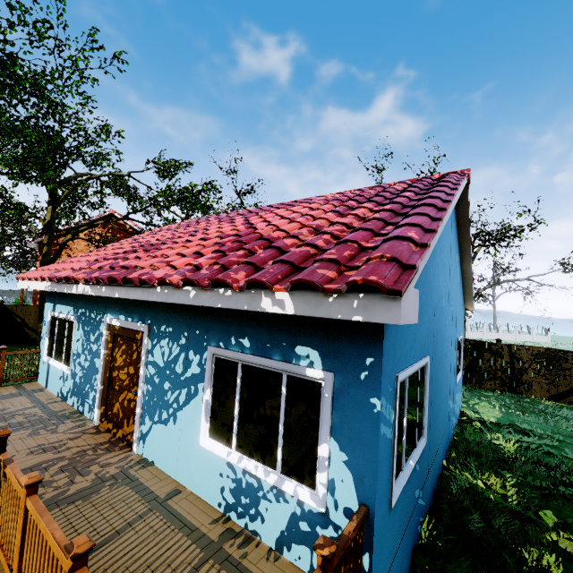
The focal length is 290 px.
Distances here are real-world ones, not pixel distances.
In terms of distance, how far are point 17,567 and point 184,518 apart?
1.62 meters

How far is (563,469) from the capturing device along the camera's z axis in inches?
277

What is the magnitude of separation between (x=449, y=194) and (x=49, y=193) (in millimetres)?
19308

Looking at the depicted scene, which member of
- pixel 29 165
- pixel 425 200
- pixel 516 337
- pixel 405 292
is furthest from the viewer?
pixel 516 337

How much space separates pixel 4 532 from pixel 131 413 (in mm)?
2441

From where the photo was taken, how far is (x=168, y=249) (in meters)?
6.02

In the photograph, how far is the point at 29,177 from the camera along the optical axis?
13961mm

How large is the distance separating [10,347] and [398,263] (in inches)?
861

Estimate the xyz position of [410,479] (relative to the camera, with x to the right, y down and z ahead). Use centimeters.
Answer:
(168, 261, 387)

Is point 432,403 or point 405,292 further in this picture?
point 432,403

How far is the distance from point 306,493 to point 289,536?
1.87 feet

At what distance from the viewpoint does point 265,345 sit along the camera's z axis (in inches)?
141

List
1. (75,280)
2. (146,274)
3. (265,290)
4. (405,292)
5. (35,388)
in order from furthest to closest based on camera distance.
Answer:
(35,388) → (75,280) → (146,274) → (265,290) → (405,292)

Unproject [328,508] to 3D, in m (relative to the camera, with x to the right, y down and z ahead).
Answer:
(0.43, 2.27, 2.93)

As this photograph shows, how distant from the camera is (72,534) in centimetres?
327

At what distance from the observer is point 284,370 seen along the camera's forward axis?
337cm

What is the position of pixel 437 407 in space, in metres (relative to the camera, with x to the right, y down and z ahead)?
(3.02, 2.43, 5.74)

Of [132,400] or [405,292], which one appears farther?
[132,400]

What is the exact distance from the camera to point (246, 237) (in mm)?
5004

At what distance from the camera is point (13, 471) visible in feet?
9.40

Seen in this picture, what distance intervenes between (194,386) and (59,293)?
626 cm

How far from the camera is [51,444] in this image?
201 inches

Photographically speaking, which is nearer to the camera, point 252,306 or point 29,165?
point 252,306
